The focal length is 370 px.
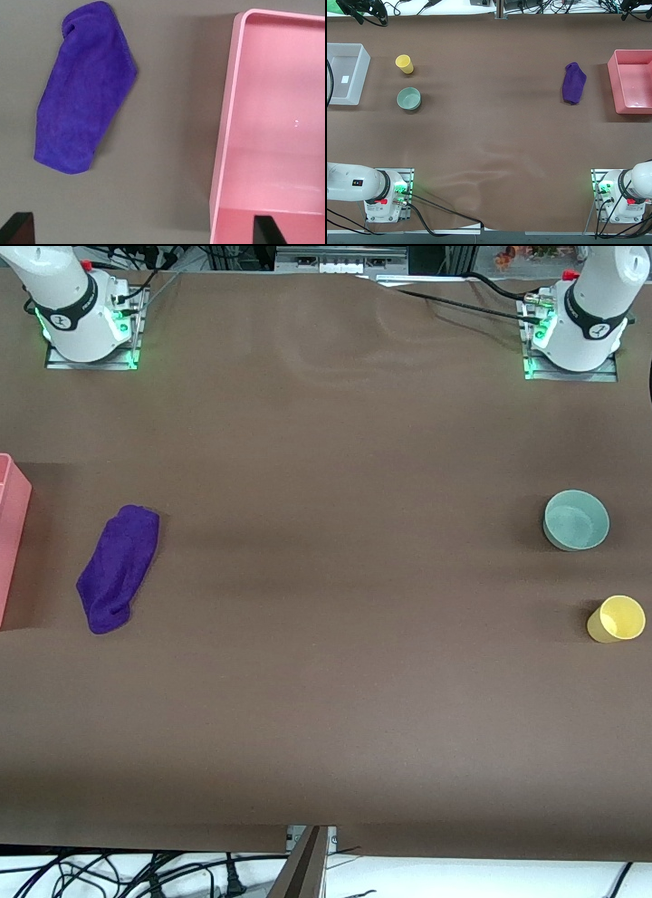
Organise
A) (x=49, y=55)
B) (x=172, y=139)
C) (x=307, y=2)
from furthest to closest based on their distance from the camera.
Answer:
1. (x=172, y=139)
2. (x=49, y=55)
3. (x=307, y=2)

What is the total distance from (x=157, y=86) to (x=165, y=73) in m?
0.023

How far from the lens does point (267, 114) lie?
537 millimetres

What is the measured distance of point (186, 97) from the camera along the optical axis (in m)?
0.534

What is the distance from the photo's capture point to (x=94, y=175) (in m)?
0.581

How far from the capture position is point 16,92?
53.7cm

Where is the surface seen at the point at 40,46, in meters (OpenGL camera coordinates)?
(-0.170, 0.105, -0.513)

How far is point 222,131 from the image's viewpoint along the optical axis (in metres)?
0.491

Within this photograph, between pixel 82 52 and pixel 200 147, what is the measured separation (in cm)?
22.0

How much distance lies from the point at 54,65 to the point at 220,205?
32.6 centimetres

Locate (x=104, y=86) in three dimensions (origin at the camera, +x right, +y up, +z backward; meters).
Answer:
(-0.080, 0.049, -0.517)

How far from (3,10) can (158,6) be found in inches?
8.33

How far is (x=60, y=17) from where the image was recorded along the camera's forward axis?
0.499 meters

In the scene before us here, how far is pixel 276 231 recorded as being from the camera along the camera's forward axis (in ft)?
0.445

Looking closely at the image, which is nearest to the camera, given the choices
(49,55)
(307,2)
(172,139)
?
(307,2)

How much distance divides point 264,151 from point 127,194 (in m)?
0.219

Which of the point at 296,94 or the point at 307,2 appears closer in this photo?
the point at 307,2

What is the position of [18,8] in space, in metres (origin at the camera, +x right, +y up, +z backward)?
(-0.195, 0.154, -0.495)

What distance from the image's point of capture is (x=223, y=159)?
458 mm

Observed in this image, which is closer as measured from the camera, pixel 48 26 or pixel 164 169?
pixel 48 26

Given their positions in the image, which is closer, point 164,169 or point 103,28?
point 103,28

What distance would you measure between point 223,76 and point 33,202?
0.354 metres

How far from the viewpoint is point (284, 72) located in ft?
1.691
